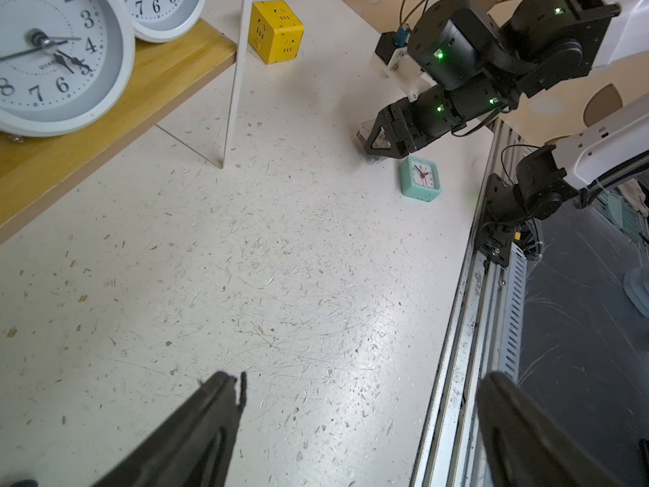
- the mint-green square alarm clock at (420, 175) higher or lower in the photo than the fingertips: higher
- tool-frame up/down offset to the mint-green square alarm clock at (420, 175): 0.077 m down
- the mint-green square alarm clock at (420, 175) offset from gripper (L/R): 0.099 m to the right
